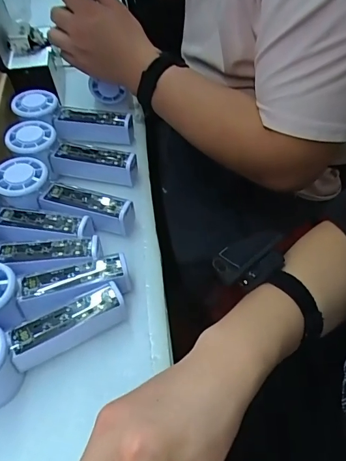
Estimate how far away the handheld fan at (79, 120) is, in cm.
53.4
